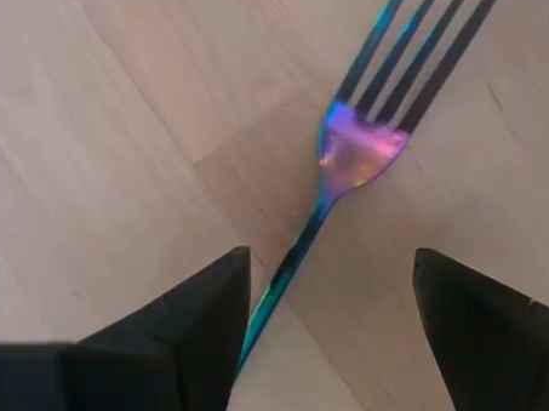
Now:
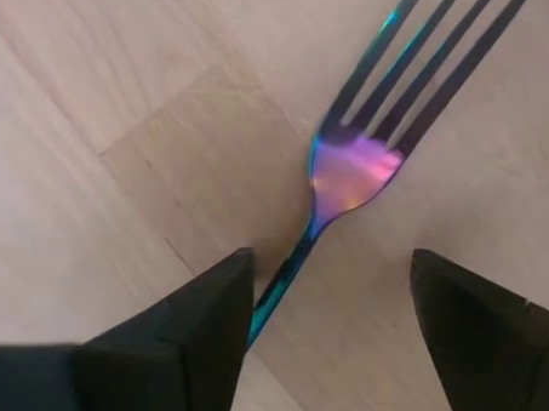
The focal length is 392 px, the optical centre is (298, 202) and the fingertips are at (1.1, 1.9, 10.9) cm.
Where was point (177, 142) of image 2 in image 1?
[263, 155]
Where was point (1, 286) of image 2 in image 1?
[98, 280]
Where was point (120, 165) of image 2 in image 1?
[211, 174]
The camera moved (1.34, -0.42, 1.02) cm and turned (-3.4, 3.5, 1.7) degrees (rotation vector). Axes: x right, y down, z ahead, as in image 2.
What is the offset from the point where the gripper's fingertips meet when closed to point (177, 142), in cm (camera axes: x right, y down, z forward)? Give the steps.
In image 1: (263, 155)
Lens distortion: small
Without the rotation = (263, 155) rotated by (3.4, -3.5, -1.7) degrees = (237, 132)
Shift in x = 237 - 177 = 60 px
Pixels from centre = 237 - 298 = -61 px
Depth = (focal length × move right - pixels from centre × move ahead) / shift = (392 × 1.34 - (-61) × 1.02) / 60 = (525.28 - (-62.22)) / 60 = 587.5 / 60 = 9.8 cm
Right of the camera = (x - centre x) × depth / focal length = (177 - 298) × 9.8 / 392 = -3.0 cm
Down from the camera = (y - centre y) × depth / focal length = (142 - 202) × 9.8 / 392 = -1.5 cm
From the fingertips = (right, down, depth) - fingertips = (-3.0, -1.5, 9.8) - (1.1, 1.9, 10.9) = (-4.1, -3.4, -1.1) cm
Would the fingertips close on that exact spot? no
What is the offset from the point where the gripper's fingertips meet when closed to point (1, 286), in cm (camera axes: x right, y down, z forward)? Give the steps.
In image 1: (98, 280)
Lens distortion: small
Without the rotation = (98, 280) rotated by (3.4, -3.5, -1.7) degrees = (71, 265)
Shift in x = 71 - 1 = 70 px
Pixels from centre = 71 - 298 = -227 px
Depth = (focal length × move right - pixels from centre × move ahead) / shift = (392 × 1.34 - (-227) × 1.02) / 70 = (525.28 - (-231.54)) / 70 = 756.82 / 70 = 10.8 cm
Right of the camera = (x - centre x) × depth / focal length = (1 - 298) × 10.8 / 392 = -8.2 cm
Down from the camera = (y - centre y) × depth / focal length = (286 - 202) × 10.8 / 392 = 2.3 cm
From the fingertips = (right, down, depth) - fingertips = (-8.2, 2.3, 10.8) - (1.1, 1.9, 10.9) = (-9.3, 0.4, -0.1) cm
Would the fingertips close on that exact spot? no
